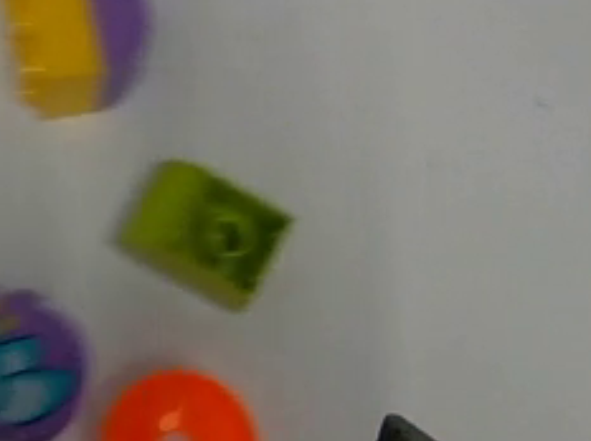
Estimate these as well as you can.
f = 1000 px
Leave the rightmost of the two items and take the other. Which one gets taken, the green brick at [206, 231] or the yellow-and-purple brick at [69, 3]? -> The yellow-and-purple brick.
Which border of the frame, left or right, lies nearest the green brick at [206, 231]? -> Left.
